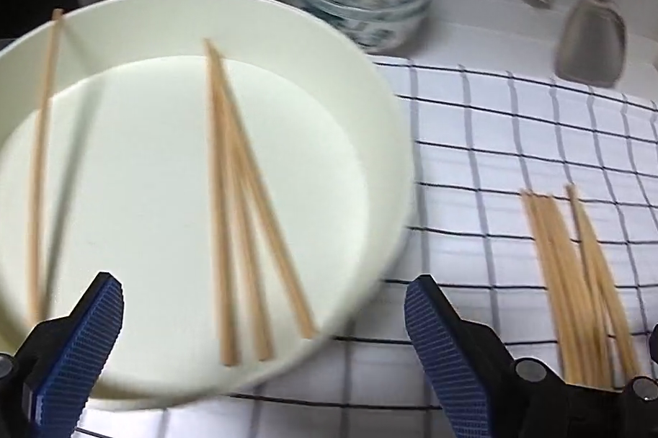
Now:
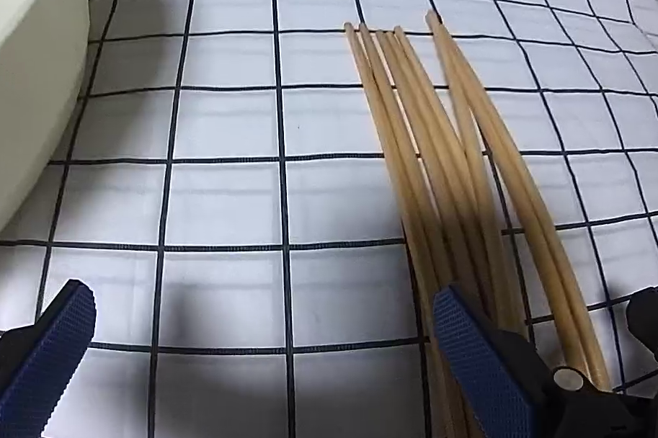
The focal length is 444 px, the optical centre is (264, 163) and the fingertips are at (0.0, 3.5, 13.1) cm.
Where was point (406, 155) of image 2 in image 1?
[559, 290]
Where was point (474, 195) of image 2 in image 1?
[592, 316]
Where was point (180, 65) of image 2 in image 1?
[417, 210]
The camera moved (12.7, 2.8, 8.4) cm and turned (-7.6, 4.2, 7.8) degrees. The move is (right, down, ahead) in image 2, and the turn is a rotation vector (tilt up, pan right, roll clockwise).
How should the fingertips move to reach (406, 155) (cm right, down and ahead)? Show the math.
Same point in image 1: (559, 290)
Lens distortion: too large to triangulate
Depth by eye ≈ 18.1 cm
Right of the camera ≈ 6.0 cm
Down from the camera ≈ -0.3 cm
From the fingertips = (right, down, depth) − fingertips = (6.0, -0.3, 18.1) − (0.0, 3.5, 13.1) = (6.0, -3.8, 5.0) cm
Is that point where the fingertips would close? no
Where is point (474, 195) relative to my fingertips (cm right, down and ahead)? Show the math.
Same point in image 1: (592, 316)
Lens distortion: too large to triangulate
Depth by eye ≈ 16.9 cm
Right of the camera ≈ 8.7 cm
Down from the camera ≈ 1.3 cm
From the fingertips = (right, down, depth) − fingertips = (8.7, 1.3, 16.9) − (0.0, 3.5, 13.1) = (8.7, -2.2, 3.8) cm
Is that point where the fingertips would close? no
